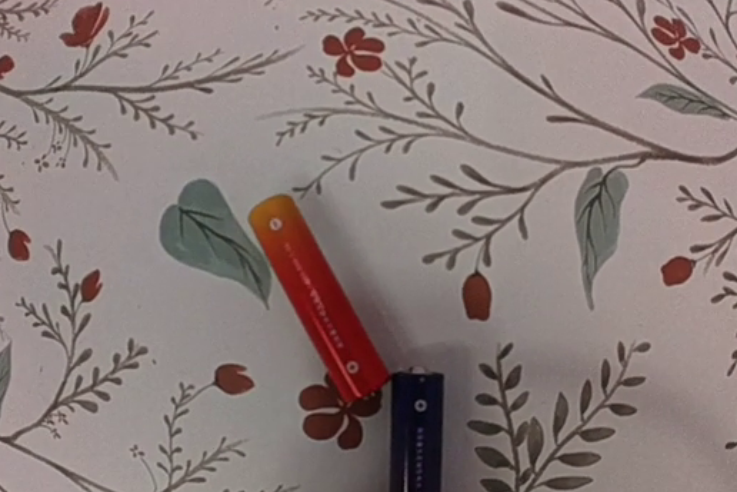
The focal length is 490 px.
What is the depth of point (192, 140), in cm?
10.1
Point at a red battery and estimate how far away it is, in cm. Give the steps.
Pixel: (357, 371)
Opposite edges: (264, 200), (370, 394)
Size in the image = √((370 - 264)² + (394 - 200)²) = 221 px
Physical size ≈ 4.2 cm
Depth = focal length · physical size / size in the image = 490 · 4.2 / 221 = 9.3 cm
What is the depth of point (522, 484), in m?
0.10
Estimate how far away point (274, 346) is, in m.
0.10
